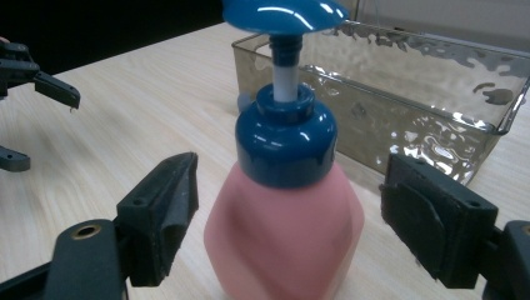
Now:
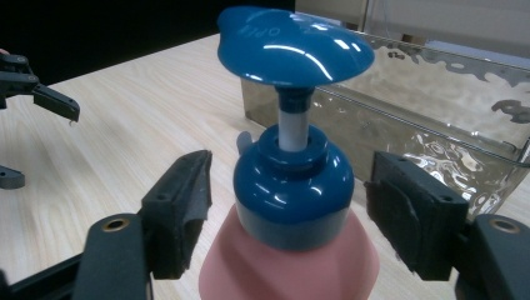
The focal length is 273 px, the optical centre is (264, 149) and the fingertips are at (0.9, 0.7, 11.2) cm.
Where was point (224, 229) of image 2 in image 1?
[225, 187]
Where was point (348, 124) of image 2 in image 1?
[339, 106]
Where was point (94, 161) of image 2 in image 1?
[96, 147]
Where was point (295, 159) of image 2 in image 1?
[287, 107]
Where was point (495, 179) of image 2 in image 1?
[472, 146]
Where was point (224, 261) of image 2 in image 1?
[226, 216]
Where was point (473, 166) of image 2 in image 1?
[451, 137]
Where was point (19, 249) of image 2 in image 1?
[29, 226]
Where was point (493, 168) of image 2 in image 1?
[469, 137]
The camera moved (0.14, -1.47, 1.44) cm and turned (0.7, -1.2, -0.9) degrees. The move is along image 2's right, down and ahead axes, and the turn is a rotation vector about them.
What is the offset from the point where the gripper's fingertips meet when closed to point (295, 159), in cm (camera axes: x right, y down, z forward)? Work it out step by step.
In image 1: (287, 107)
Lens distortion: small
Without the rotation = (287, 107) rotated by (-0.7, 1.2, 0.9) degrees = (293, 111)
Parallax in y = 111 − 159 = -48 px
Pixels from centre = 111 − 149 = -38 px
Depth = (focal length × move down − pixels from centre × move ahead) ÷ parallax = (273 × (-1.47) − (-38) × 1.44) ÷ (-48) = (-401.31 − (-54.72)) ÷ (-48) = -346.59 ÷ (-48) = 7.2 cm
Right of the camera = (x − centre x) × depth ÷ focal length = (295 − 264) × 7.2 ÷ 273 = 0.8 cm
Down from the camera = (y − centre y) × depth ÷ focal length = (159 − 149) × 7.2 ÷ 273 = 0.3 cm
Offset = (right, down, depth) − fingertips = (0.8, 0.3, 7.2) − (0.9, 0.7, 11.2) = (-0.1, -0.4, -4.0) cm
Between the fingers? maybe
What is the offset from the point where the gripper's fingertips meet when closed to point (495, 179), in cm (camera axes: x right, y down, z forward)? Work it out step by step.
In image 1: (472, 146)
Lens distortion: small
Without the rotation = (472, 146) rotated by (-0.7, 1.2, 0.9) degrees = (481, 153)
Parallax in y = 153 − 179 = -26 px
Pixels from centre = 153 − 149 = 4 px
Depth = (focal length × move down − pixels from centre × move ahead) ÷ parallax = (273 × (-1.47) − 4 × 1.44) ÷ (-26) = (-401.31 − 5.76) ÷ (-26) = -407.07 ÷ (-26) = 15.7 cm
Right of the camera ≈ 13.5 cm
Down from the camera ≈ 1.7 cm
Offset = (right, down, depth) − fingertips = (13.5, 1.7, 15.7) − (0.9, 0.7, 11.2) = (12.6, 1.0, 4.5) cm
Between the fingers? no
